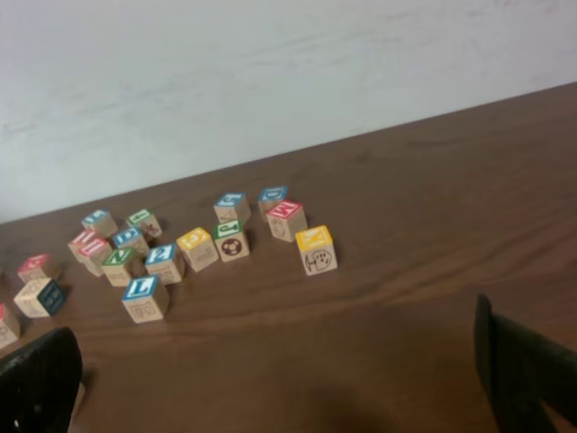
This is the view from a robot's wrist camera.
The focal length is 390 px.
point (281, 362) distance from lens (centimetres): 29
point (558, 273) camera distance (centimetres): 31
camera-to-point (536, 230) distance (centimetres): 35
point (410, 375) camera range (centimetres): 26
